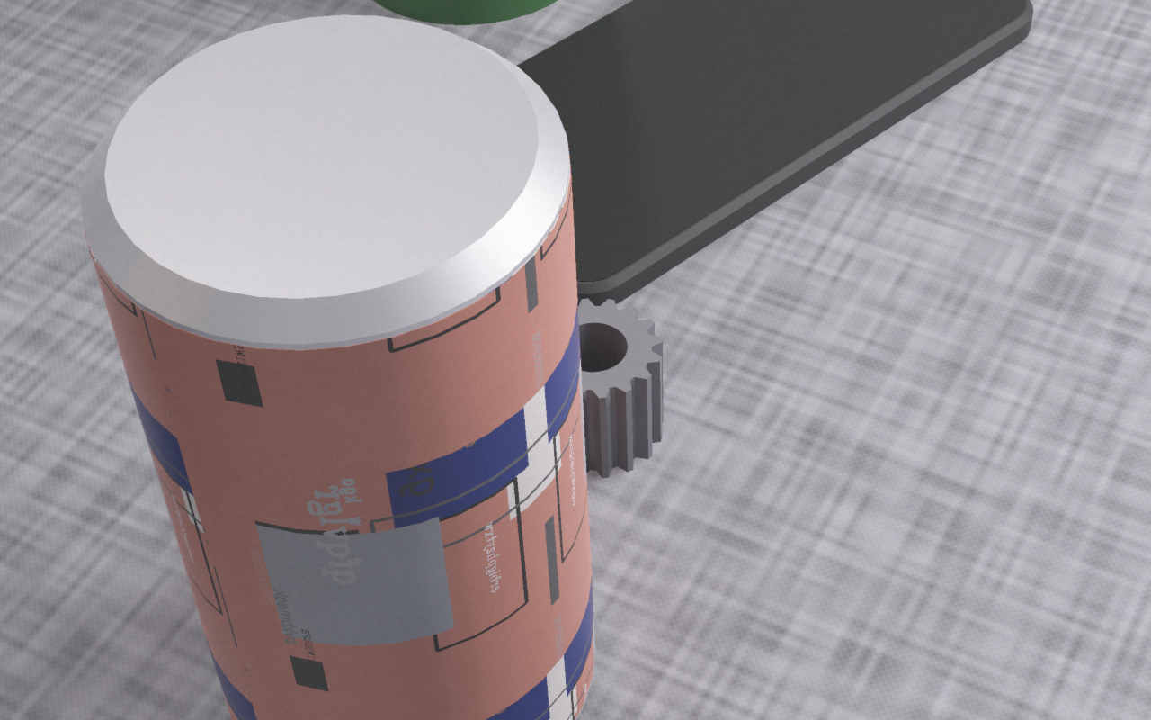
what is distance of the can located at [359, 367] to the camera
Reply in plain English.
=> The can located at [359, 367] sits 244 millimeters from the camera.
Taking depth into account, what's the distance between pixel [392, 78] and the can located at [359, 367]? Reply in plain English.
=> Measured in 3D, the distance from pixel [392, 78] to the can located at [359, 367] is 47 millimeters.
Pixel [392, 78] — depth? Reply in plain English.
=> From where the picture was taken, pixel [392, 78] is about 269 millimeters away.
